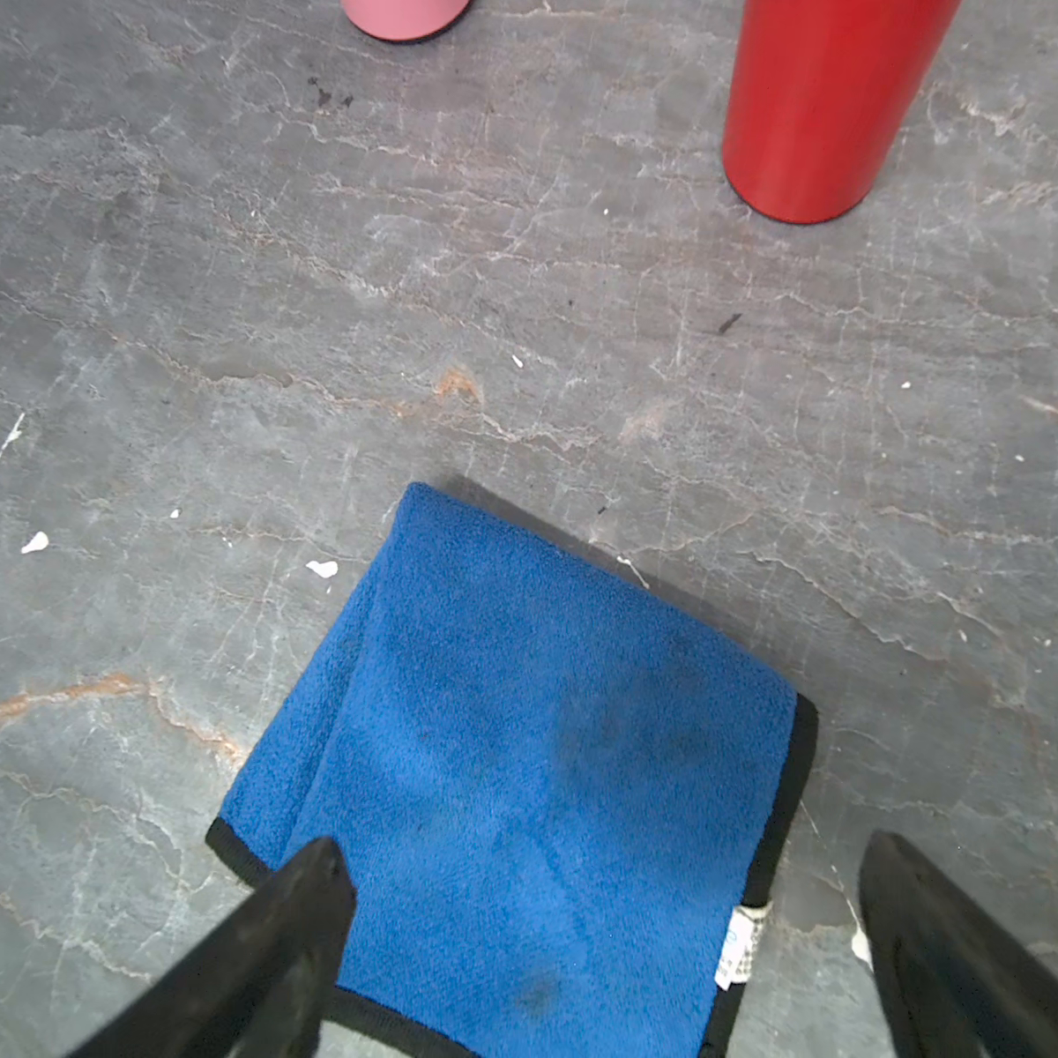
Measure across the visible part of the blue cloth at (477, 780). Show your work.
Physical size ≈ 15.8 cm
Endpoints: (294, 688), (731, 909)
Size in the image = √((731 - 294)² + (909 - 688)²) = 490 px
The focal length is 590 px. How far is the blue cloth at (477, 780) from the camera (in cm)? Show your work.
Distance from the camera = focal length × physical size / size in the image = 590 × 15.8 / 490 = 19.0 cm
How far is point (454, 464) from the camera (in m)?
0.230
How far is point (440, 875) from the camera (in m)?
0.191
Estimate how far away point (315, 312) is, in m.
0.247
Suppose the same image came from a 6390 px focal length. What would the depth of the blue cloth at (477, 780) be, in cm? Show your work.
Distance from the camera = focal length × physical size / size in the image = 6390 × 15.8 / 490 = 206.0 cm
